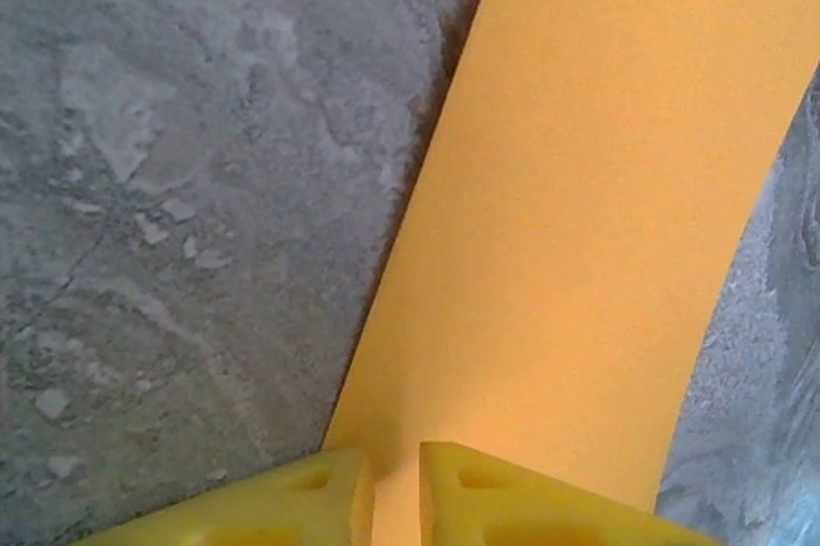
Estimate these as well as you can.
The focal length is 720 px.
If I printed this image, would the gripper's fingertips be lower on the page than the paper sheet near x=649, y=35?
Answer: yes
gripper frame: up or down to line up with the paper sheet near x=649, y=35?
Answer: up
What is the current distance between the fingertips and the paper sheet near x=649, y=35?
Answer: ~7.2cm
